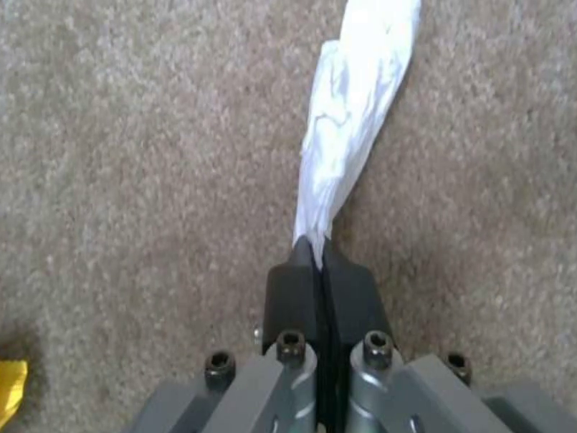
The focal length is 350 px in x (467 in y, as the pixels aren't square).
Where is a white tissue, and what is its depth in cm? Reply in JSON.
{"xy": [361, 65], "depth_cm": 13.1}
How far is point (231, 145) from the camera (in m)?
0.15
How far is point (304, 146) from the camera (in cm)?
13.6
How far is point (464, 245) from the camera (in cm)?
13.8
